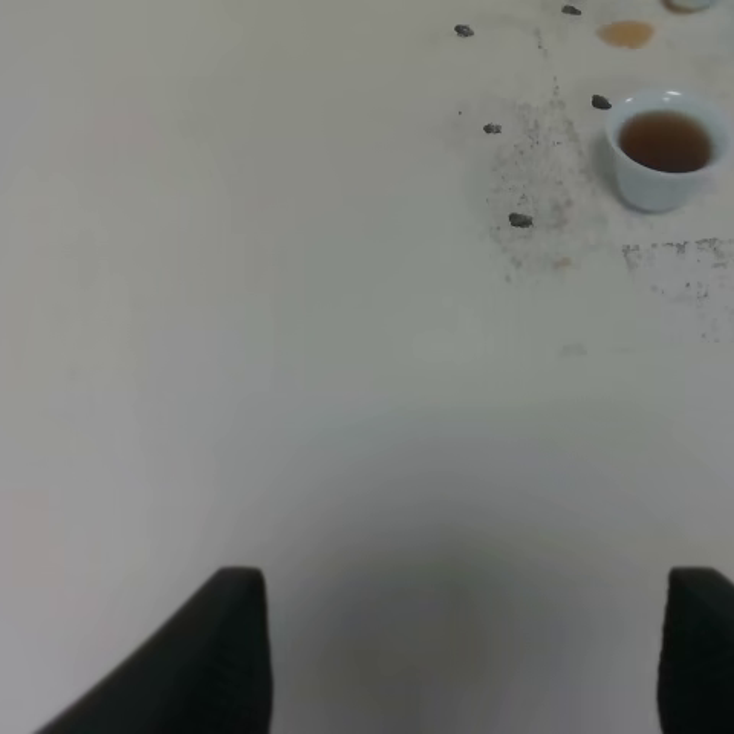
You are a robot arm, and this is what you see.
Width of the cup at column 649, row 190 please. Give it in centimetres.
Answer: 5.2 cm, roughly.
Tell me the distance from the viewpoint to the cup at column 649, row 190. Give it in centimetres.
Answer: Around 43.0 cm.
